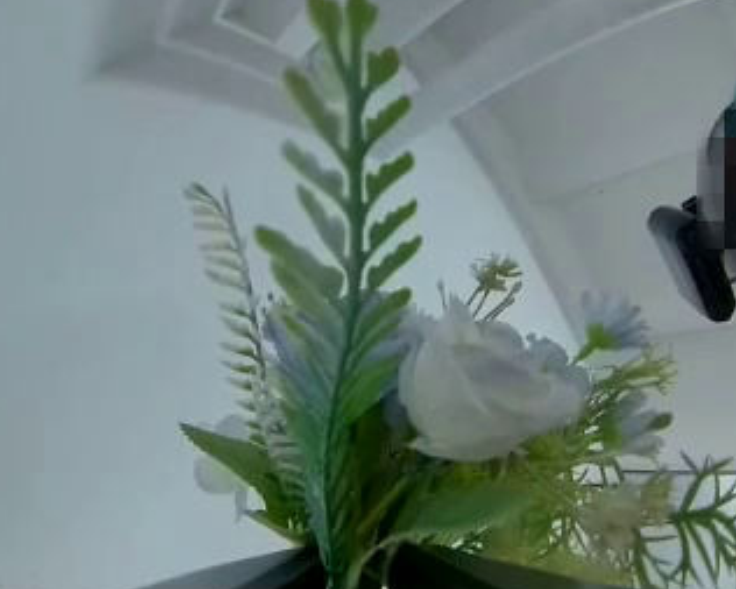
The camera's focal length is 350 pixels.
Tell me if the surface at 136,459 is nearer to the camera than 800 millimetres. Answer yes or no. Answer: Yes.
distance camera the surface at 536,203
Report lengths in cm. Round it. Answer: ~191 centimetres.
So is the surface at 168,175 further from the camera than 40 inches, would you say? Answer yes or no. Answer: No.
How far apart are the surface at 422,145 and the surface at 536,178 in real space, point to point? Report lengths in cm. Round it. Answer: ~98 centimetres.
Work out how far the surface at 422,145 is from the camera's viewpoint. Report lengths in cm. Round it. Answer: ~117 centimetres.
